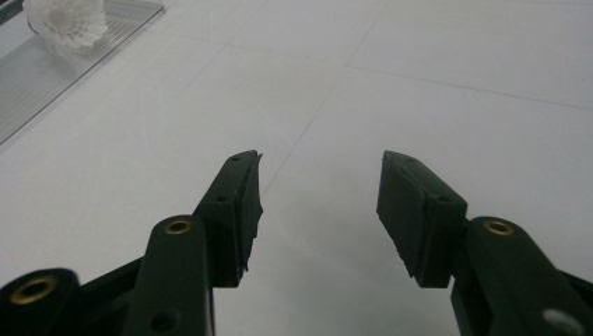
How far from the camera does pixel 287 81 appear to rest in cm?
23.3

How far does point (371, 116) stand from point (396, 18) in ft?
0.359

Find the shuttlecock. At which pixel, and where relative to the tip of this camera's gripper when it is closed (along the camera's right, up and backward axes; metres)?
(66,21), offset (-0.245, 0.157, -0.199)

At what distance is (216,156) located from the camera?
20.5 cm

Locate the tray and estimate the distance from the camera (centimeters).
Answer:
[41,77], 31.5 centimeters

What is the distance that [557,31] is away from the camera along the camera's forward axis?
20.6 cm

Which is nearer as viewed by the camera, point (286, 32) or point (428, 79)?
point (428, 79)

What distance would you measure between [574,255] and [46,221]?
0.299 meters

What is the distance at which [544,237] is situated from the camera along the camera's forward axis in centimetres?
13.8

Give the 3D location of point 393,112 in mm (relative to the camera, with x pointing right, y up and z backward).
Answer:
(63, 35, -195)

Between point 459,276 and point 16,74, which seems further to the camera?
point 16,74

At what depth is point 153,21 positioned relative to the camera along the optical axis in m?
0.338

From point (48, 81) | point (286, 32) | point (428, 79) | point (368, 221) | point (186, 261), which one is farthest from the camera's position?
point (48, 81)

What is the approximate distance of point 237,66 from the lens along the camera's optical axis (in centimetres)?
25.8

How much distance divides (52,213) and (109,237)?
57mm

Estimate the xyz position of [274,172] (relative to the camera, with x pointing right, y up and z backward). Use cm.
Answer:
(-1.3, -0.3, -18.8)

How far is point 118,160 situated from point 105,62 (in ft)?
0.480

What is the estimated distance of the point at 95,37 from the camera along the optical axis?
303 mm

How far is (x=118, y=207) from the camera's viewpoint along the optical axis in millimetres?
199
